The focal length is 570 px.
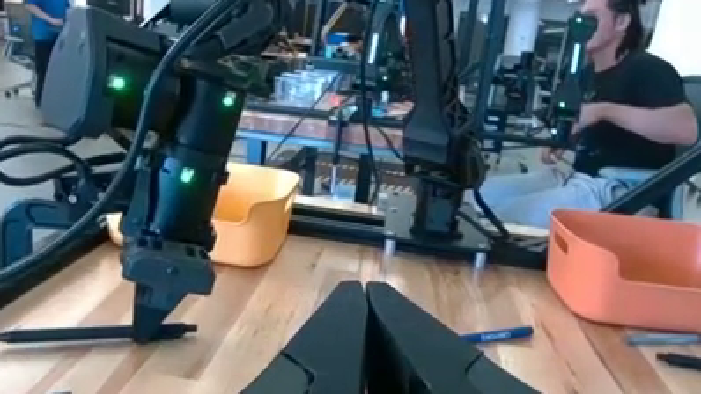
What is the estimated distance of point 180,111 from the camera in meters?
0.37

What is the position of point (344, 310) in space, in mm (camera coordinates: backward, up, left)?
(-90, -18, 1)

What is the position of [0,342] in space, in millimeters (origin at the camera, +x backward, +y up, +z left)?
(-401, -107, 257)

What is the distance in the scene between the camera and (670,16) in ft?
13.15

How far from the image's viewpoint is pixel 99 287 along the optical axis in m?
0.51

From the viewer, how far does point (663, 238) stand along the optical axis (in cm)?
65.4

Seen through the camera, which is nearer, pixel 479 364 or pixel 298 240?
pixel 479 364

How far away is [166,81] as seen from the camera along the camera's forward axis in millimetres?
356

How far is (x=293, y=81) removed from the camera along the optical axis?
206.8cm

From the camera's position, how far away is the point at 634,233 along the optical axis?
655 millimetres

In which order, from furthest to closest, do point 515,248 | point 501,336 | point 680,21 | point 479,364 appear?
point 680,21 > point 515,248 > point 501,336 > point 479,364

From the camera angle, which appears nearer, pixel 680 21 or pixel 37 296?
pixel 37 296

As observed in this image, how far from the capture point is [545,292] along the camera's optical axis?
0.62 meters

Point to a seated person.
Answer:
(626,87)

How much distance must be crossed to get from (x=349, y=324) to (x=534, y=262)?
64.3 cm

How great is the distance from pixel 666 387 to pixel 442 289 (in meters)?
0.22

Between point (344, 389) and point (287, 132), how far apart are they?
5.707 feet

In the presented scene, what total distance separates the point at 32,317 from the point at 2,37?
492.1 cm
